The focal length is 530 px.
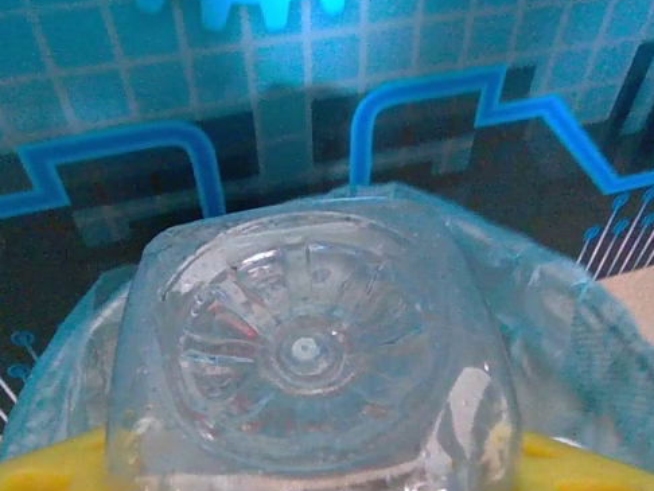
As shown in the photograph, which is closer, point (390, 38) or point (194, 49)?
point (194, 49)

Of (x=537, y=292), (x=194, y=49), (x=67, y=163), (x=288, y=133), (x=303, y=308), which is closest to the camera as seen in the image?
(x=303, y=308)

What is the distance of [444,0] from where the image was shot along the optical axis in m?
0.338

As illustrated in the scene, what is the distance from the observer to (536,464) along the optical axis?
7.3 cm

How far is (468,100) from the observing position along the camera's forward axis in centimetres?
39.7

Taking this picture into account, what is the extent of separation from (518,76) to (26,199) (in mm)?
359

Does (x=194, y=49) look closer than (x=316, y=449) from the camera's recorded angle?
No

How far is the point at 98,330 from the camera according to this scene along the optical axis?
228 mm

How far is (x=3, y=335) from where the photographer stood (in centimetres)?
40.9

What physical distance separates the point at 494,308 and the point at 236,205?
0.213 meters

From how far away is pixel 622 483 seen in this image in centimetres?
6.9

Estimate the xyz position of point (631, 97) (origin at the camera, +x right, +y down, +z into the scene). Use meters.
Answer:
(0.255, -0.124, 0.446)

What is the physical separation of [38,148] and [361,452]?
326 mm

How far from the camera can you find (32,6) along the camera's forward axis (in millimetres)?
269

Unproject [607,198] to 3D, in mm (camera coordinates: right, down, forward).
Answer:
(280, -47, 529)

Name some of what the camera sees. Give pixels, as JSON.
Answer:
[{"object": "clear ribbed plastic bottle", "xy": [306, 382]}]

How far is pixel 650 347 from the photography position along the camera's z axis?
0.223 metres

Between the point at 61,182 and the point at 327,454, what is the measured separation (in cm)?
33.3
